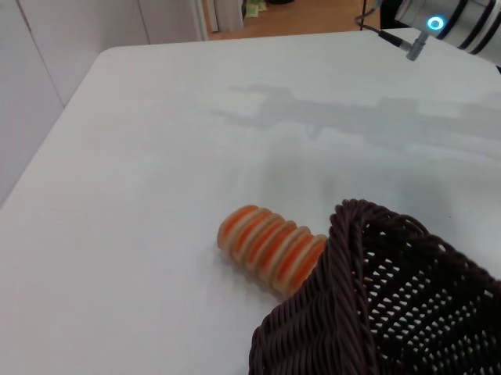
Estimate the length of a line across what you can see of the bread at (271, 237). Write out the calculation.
Real size ≈ 6.6 cm
Opposite edges: (250, 273), (283, 218)
Size in the image = √((283 − 250)² + (273 − 218)²) = 64 px
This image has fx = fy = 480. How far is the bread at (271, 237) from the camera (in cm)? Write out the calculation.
Depth = focal length × real size / size in the image = 480 × 6.6 / 64 = 49.5 cm
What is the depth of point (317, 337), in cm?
29.0
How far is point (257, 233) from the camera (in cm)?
46.9
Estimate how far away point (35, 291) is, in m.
0.52
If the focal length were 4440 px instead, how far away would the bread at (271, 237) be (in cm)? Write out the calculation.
Depth = focal length × real size / size in the image = 4440 × 6.6 / 64 = 457.9 cm
